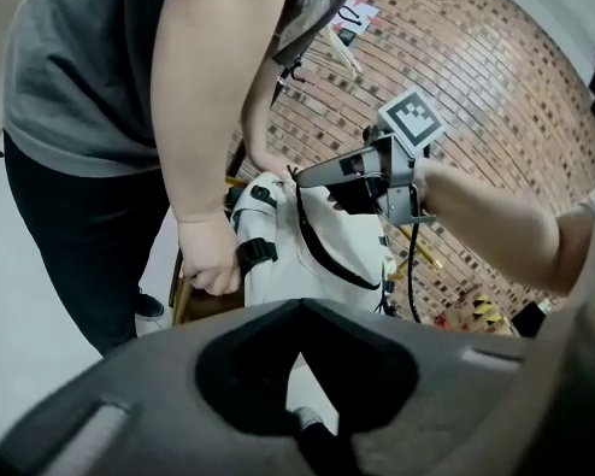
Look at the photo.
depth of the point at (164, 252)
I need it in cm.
81 cm

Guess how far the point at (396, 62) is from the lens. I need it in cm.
58 cm

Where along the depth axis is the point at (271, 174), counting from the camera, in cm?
36 cm

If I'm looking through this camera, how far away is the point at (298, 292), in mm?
279 mm

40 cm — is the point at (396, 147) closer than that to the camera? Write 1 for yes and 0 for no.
1

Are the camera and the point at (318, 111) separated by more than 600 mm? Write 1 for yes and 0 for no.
1

